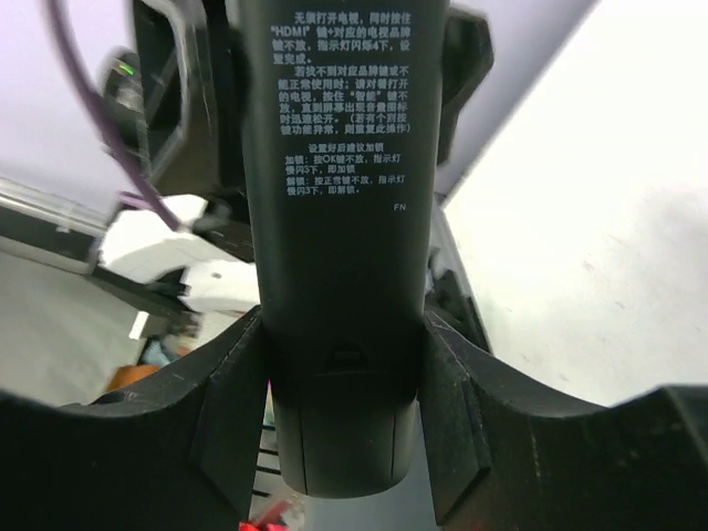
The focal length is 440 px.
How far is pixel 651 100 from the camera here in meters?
0.398

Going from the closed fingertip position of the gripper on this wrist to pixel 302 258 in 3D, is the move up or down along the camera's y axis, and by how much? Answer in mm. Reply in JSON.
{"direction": "up", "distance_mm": 20}

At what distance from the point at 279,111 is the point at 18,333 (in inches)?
111.50

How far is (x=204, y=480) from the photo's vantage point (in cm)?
8.1

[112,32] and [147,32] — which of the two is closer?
[147,32]

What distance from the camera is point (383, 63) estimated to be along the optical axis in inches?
3.68

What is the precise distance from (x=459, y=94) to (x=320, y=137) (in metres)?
0.040

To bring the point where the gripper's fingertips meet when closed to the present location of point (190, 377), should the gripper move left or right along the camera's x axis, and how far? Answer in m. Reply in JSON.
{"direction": "left", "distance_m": 0.029}

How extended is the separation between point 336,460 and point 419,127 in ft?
0.328

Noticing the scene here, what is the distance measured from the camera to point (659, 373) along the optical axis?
1.013ft

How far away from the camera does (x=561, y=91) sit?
524 mm

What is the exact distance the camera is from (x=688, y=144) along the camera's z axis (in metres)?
0.349

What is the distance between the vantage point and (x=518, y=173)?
54.5 centimetres

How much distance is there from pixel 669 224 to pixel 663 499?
14.95 inches

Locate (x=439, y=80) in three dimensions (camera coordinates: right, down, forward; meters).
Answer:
(0.020, -0.042, 0.099)

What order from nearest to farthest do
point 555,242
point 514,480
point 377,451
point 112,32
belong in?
point 514,480 → point 377,451 → point 555,242 → point 112,32

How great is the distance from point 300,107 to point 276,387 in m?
0.081

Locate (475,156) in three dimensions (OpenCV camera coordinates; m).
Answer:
(0.200, -0.174, 0.705)

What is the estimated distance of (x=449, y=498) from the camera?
0.102 metres

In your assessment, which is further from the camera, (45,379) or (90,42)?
(45,379)

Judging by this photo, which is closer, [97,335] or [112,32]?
[112,32]

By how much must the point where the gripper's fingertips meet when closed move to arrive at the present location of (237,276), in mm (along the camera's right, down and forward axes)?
(-125, -5, 337)

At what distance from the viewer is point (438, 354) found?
111mm

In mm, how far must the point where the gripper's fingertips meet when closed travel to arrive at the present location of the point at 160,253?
320

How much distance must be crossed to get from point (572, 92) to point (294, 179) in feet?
1.696

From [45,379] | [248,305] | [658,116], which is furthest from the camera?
[45,379]

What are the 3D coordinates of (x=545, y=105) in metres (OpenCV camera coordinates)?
(0.244, -0.199, 0.542)
